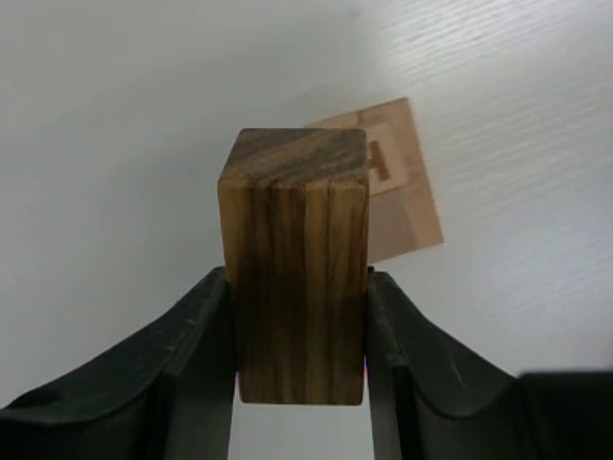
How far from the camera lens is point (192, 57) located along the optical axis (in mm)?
299

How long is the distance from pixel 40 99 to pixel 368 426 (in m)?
0.25

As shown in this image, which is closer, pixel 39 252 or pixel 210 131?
pixel 210 131

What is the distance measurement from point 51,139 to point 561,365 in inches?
11.74

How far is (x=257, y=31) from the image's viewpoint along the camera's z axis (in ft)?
0.96

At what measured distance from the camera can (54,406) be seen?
0.217 ft

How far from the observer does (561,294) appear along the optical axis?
0.32 m

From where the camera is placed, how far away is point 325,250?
121mm

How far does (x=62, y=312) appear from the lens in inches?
13.52

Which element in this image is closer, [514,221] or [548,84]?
[548,84]

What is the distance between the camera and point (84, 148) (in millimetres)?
316

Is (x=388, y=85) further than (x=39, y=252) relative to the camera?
No

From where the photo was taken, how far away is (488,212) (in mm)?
309

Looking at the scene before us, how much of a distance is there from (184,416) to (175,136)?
9.34 inches

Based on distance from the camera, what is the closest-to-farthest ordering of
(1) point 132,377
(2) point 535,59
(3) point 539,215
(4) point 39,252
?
(1) point 132,377 → (2) point 535,59 → (3) point 539,215 → (4) point 39,252

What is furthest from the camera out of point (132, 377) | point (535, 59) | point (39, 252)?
point (39, 252)

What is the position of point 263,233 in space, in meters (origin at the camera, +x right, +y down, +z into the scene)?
(-0.008, 0.001, 0.121)

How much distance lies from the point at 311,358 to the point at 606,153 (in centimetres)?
23.0

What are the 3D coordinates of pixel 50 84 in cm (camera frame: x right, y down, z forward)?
(-13.0, -7.4, 30.8)

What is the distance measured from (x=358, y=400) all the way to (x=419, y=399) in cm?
7.4

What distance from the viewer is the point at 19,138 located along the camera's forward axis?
1.040ft

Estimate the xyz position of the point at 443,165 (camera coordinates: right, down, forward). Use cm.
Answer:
(7.0, -3.3, 30.4)

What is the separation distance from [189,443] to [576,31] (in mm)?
270
